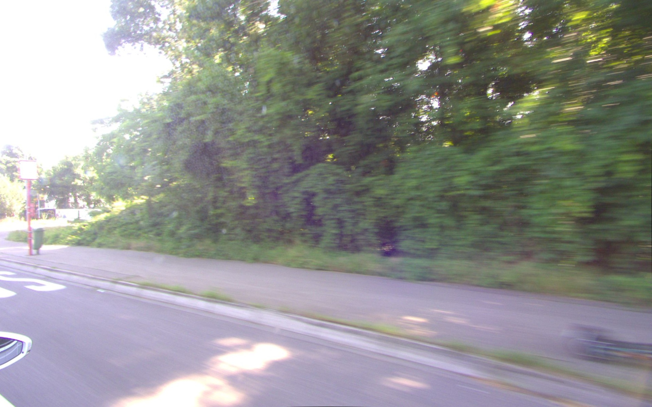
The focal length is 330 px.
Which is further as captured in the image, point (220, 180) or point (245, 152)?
point (220, 180)

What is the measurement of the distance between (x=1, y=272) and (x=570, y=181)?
13.3 metres

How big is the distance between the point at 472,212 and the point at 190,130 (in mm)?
7451

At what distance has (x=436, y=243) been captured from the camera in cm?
770

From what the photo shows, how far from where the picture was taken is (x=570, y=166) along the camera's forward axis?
5948 millimetres

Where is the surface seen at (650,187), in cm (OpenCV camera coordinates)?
(528, -36, 544)

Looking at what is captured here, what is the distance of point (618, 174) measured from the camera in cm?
570

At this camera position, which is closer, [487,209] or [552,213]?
[552,213]

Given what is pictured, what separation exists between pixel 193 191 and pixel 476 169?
365 inches

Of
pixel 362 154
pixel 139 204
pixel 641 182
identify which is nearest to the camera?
pixel 641 182

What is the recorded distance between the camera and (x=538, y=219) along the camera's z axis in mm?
6698

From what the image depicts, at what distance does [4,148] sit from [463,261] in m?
53.5

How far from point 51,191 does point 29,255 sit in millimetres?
38684

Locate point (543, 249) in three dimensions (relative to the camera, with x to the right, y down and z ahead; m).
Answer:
(4.21, 0.74, 6.45)

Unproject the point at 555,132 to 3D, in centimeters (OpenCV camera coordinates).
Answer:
(418, -135, 608)

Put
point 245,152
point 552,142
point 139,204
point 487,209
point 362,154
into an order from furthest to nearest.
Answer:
point 139,204 > point 362,154 > point 245,152 > point 487,209 > point 552,142

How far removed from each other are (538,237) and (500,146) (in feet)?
6.71

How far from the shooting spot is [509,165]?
260 inches

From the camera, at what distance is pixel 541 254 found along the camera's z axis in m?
6.44

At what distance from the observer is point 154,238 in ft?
40.7

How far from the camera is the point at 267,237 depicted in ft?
34.6

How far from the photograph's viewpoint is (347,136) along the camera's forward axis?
10.8 metres

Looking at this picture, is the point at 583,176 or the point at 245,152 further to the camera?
the point at 245,152
